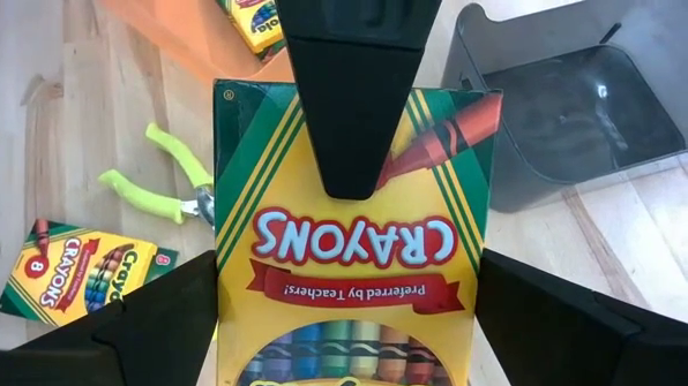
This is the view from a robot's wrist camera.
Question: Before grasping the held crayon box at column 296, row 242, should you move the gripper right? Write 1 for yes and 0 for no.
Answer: 0

